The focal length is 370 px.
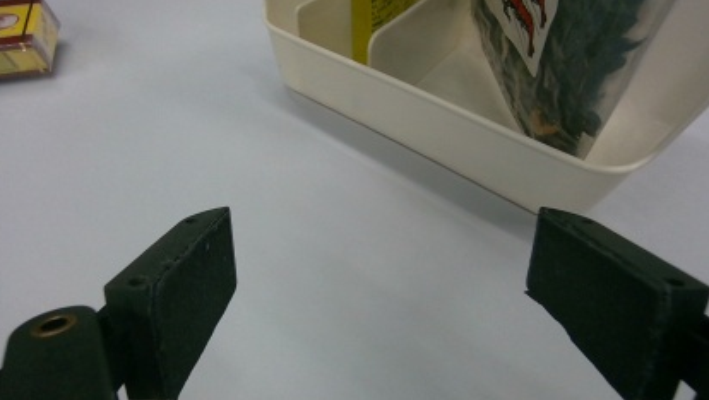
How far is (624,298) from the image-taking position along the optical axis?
69mm

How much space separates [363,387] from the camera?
14.6 cm

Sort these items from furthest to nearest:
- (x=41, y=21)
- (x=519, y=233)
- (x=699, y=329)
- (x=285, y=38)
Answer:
(x=41, y=21) > (x=285, y=38) > (x=519, y=233) > (x=699, y=329)

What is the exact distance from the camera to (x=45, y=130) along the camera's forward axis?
23.5cm

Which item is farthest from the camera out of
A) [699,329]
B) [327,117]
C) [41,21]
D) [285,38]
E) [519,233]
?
[41,21]

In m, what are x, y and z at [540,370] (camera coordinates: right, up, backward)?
(0.075, -0.069, -0.151)

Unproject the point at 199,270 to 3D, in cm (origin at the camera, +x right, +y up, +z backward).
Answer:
(-3.2, -1.5, -7.7)

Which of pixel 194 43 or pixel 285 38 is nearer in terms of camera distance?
pixel 285 38

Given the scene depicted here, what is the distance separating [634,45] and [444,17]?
15.3cm

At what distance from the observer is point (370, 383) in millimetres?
146

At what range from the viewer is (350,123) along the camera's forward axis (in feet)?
0.794

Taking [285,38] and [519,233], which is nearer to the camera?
[519,233]

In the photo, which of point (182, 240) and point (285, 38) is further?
point (285, 38)

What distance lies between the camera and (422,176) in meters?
0.215

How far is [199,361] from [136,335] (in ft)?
0.334

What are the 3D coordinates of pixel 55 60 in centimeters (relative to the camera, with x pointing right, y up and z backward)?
(-23.2, 10.9, -28.5)

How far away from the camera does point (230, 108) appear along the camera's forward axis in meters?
0.250

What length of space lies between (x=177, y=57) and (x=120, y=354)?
0.932 feet

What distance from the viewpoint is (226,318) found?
0.530ft

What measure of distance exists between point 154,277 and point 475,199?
17.4cm

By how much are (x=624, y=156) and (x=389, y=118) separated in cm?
13.3

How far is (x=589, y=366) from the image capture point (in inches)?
5.97

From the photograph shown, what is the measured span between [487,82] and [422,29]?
68mm
